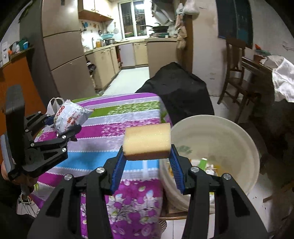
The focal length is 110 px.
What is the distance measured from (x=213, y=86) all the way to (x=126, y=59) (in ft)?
7.75

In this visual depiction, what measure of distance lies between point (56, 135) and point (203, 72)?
1565 mm

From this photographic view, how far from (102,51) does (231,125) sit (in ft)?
6.90

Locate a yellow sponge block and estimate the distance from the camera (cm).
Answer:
(147,143), 10.5 cm

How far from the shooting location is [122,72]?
8.681ft

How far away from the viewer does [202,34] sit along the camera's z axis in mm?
901

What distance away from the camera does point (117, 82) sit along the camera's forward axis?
2.18 metres

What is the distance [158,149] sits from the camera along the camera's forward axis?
10.1cm

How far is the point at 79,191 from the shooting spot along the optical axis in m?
0.06

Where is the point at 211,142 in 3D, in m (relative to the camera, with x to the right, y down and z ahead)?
(0.205, 0.069, 0.319)

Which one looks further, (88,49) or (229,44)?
(88,49)

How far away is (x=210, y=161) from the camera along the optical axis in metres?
0.36

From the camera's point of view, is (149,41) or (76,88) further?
(149,41)

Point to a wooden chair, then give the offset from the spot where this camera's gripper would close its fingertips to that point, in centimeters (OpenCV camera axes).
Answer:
(237, 73), offset (129.0, -72.0, 101.1)

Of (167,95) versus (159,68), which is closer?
(167,95)

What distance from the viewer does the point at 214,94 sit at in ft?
4.71

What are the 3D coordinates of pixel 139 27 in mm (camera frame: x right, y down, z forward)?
(-271, -2779, 2472)

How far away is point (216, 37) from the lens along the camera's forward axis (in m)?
0.89

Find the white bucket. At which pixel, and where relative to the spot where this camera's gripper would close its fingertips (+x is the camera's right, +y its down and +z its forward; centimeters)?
[230, 132], offset (23.1, -0.3, 12.8)

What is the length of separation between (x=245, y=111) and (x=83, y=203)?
175.9 centimetres
